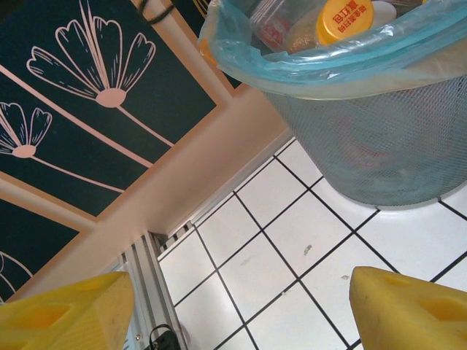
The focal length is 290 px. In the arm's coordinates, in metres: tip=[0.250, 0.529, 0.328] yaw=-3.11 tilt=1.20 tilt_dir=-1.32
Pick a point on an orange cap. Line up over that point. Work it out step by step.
Orange cap: pixel (343, 20)
Where the gripper would land: below the image
Offset right in the image ≈ 0.065 m
Offset up in the image ≈ 0.141 m
Image right, in the arm's axes = (cos(yaw), sin(yaw)) = (cos(-3.11), sin(-3.11)) = (-1.000, -0.032)
Image up, in the arm's axes = (-sin(yaw), cos(yaw)) = (0.032, -1.000)
Move = offset right × image right + offset up × image up = 0.065 × (-1.000, -0.032) + 0.141 × (0.032, -1.000) = (-0.060, -0.143) m
New position = tip + move = (0.250, 0.529) + (-0.060, -0.143) = (0.190, 0.386) m
Distance to move = √((-0.060)² + (-0.143)²) = 0.155 m
Lined up to begin with (within 0.02 m)? 0.155 ≥ 0.02, so no
